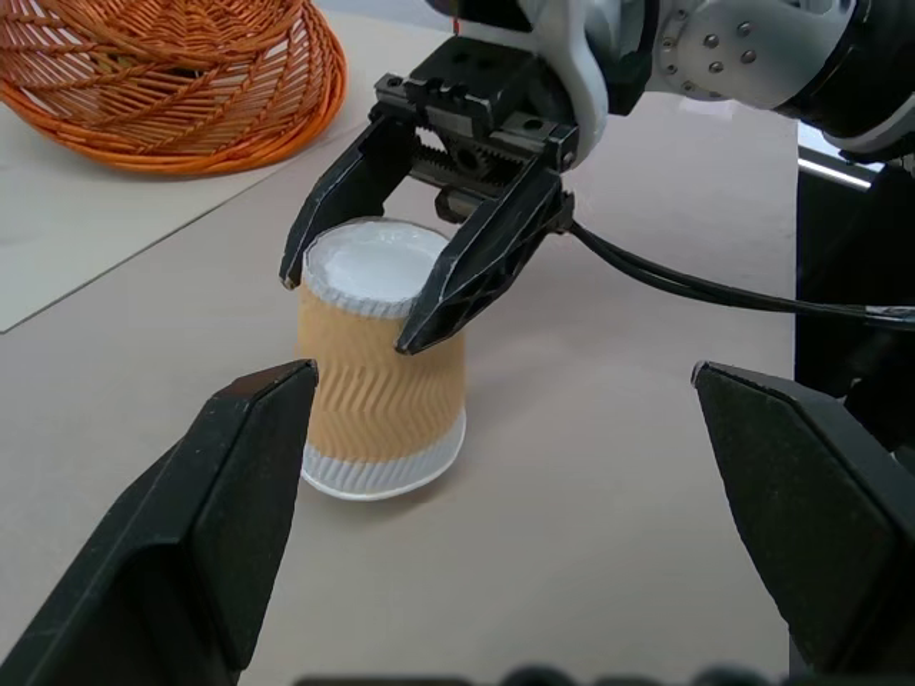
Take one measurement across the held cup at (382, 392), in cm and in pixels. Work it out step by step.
Real size ≈ 10.6 cm
Edge pixels: (377, 217), (386, 497)
Apparent size = √((386 - 377)² + (497 - 217)²) = 280 px
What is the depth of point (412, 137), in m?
0.211
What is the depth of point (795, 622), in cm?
7.4
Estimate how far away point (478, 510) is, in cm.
22.7
